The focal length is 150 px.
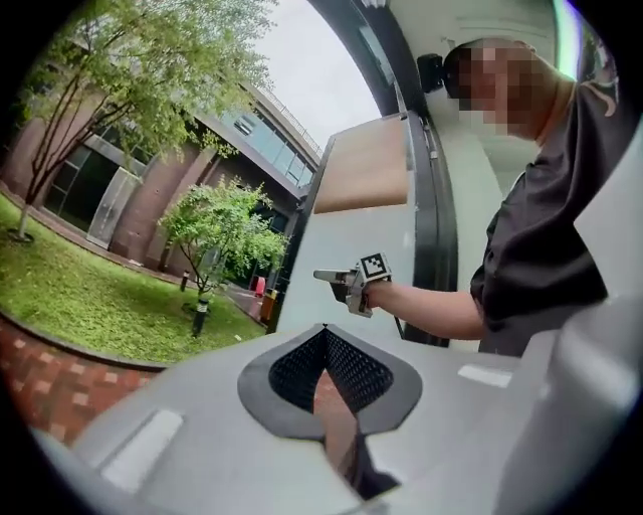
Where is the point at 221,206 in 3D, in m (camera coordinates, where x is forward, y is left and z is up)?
(2.351, 1.822, 0.829)

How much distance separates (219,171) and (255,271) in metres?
4.95

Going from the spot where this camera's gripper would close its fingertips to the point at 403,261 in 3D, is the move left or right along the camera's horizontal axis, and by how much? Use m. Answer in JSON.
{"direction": "right", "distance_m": 0.318}

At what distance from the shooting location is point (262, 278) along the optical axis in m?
7.10

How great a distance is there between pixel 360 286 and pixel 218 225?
2794 millimetres

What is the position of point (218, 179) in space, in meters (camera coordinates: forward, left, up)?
(5.353, 4.491, 3.147)

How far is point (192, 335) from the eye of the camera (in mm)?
1456

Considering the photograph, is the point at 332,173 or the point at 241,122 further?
the point at 241,122

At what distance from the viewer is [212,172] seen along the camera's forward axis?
5103 mm

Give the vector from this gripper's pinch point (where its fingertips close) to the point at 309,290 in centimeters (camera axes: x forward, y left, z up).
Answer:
(66.2, 7.9, -14.0)

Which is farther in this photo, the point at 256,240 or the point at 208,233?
the point at 256,240

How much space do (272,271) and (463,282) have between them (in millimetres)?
7982

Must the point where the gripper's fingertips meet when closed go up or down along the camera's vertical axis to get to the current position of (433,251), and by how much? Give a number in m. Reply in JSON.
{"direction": "up", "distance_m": 0.057}

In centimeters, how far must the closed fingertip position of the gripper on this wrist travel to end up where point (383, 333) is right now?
53.1

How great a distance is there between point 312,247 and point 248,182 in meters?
7.45

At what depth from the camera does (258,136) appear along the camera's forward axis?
7016mm

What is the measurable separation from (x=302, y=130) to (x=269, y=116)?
2377mm

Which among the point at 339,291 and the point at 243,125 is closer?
the point at 339,291

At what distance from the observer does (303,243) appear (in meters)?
0.91

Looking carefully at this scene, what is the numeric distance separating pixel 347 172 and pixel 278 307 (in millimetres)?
938

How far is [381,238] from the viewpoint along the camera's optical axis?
0.66 metres

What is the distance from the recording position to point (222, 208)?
2332 millimetres

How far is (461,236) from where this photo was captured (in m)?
0.53

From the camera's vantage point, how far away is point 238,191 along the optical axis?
2807mm

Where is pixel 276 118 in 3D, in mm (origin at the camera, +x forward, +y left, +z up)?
(7226, 2855, 8250)

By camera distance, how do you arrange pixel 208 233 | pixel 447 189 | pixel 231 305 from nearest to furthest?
pixel 447 189 → pixel 208 233 → pixel 231 305

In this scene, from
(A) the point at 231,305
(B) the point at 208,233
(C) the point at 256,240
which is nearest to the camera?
(B) the point at 208,233
